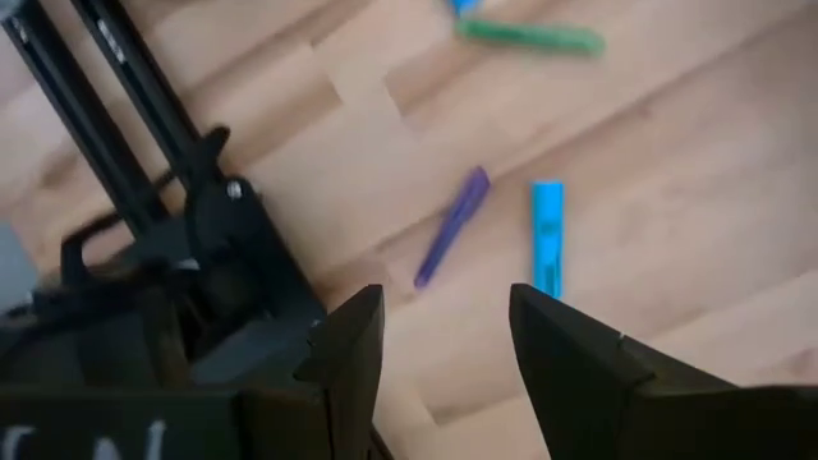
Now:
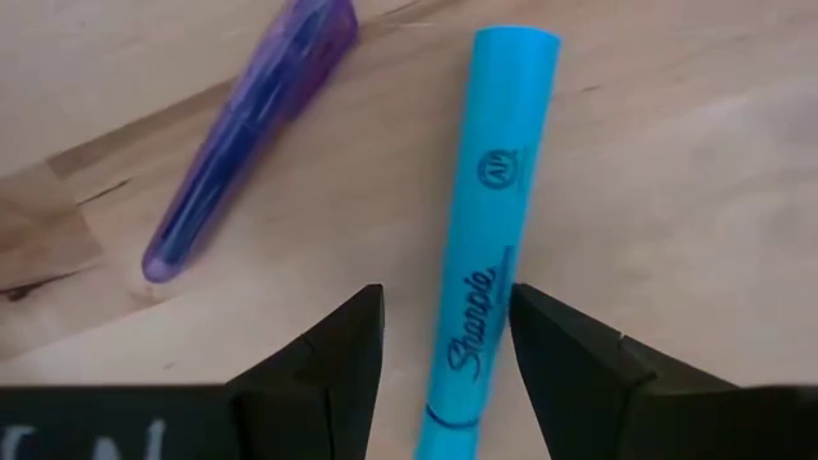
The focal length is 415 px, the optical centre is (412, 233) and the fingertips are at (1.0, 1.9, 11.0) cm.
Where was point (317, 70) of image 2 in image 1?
[476, 200]
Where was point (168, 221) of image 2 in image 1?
[422, 267]
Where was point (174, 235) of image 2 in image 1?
[425, 271]
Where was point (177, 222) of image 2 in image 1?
[426, 267]
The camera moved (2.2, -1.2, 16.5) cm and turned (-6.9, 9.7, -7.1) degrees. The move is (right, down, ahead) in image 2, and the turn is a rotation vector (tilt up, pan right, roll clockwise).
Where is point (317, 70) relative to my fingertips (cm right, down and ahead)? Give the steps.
Same point in image 1: (476, 200)
Lens distortion: small
Without the rotation = (476, 200) rotated by (6.9, -9.7, 7.1) degrees = (412, 154)
Disparity in x = 412 − 317 = 95 px
Pixels from centre = 412 − 412 = 0 px
Depth = (focal length × move right − pixels from centre × move ahead) / disparity = (415 × 2.2 − 0 × 16.5) / 95 = (913 − 0) / 95 = 913 / 95 = 9.6 cm
Right of the camera = (x − centre x) × depth / focal length = (317 − 412) × 9.6 / 415 = -2.2 cm
Down from the camera = (y − centre y) × depth / focal length = (70 − 233) × 9.6 / 415 = -3.8 cm
Offset = (right, down, depth) − fingertips = (-2.2, -3.8, 9.6) − (1.0, 1.9, 11.0) = (-3.2, -5.7, -1.4) cm
Would closing now pinch that exact spot? no
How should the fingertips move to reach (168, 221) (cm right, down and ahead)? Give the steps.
Same point in image 1: (422, 267)
Lens distortion: small
Without the rotation = (422, 267) rotated by (6.9, -9.7, 7.1) degrees = (350, 214)
Disparity in x = 350 − 168 = 182 px
Pixels from centre = 350 − 412 = -62 px
Depth = (focal length × move right − pixels from centre × move ahead) / disparity = (415 × 2.2 − (-62) × 16.5) / 182 = (913 − (-1023)) / 182 = 1936 / 182 = 10.6 cm
Right of the camera = (x − centre x) × depth / focal length = (168 − 412) × 10.6 / 415 = -6.2 cm
Down from the camera = (y − centre y) × depth / focal length = (221 − 233) × 10.6 / 415 = -0.3 cm
Offset = (right, down, depth) − fingertips = (-6.2, -0.3, 10.6) − (1.0, 1.9, 11.0) = (-7.2, -2.2, -0.4) cm
Would closing now pinch that exact spot? no
